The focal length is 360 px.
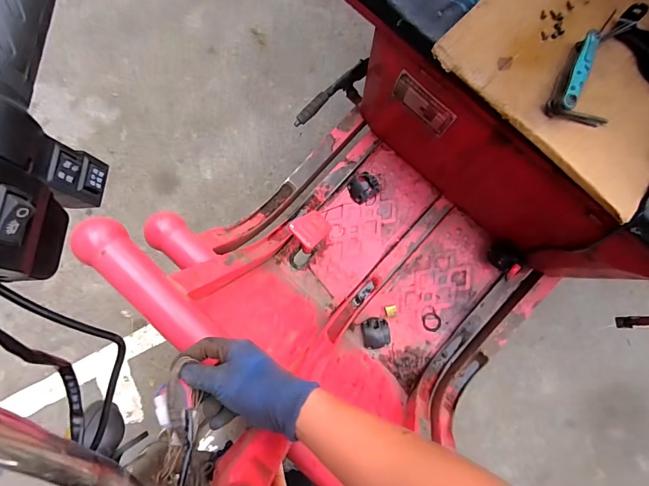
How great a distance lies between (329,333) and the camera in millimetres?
728

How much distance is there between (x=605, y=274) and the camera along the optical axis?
1.976 ft

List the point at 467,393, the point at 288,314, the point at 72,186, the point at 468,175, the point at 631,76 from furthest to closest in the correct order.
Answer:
the point at 467,393
the point at 468,175
the point at 288,314
the point at 631,76
the point at 72,186

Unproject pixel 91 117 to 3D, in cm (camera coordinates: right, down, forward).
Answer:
(-69.7, -37.7, 108.6)

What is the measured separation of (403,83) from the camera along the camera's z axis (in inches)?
23.02

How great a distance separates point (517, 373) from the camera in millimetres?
1008

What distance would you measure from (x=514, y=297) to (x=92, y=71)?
4.277 feet

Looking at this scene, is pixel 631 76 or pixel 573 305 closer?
pixel 631 76

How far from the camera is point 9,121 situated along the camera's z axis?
0.511 feet

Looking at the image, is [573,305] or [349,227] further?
[573,305]

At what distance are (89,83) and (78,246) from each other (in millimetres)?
852

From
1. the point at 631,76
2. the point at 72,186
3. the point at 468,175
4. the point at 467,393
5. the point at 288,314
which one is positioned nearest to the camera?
the point at 72,186

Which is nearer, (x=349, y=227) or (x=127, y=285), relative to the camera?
(x=127, y=285)

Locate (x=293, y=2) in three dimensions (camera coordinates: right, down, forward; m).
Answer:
(-0.090, -0.692, 1.041)

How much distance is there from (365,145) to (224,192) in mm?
459

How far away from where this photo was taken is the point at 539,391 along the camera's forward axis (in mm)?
984

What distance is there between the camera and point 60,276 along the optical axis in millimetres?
1075

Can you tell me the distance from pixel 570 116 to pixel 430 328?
1.633ft

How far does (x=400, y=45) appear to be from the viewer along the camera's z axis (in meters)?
0.537

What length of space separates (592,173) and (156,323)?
0.607 m

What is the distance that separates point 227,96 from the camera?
42.17 inches

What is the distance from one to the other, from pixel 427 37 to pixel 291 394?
1.587 ft

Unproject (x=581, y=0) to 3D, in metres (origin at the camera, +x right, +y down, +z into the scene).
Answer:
(0.335, -0.318, 0.474)
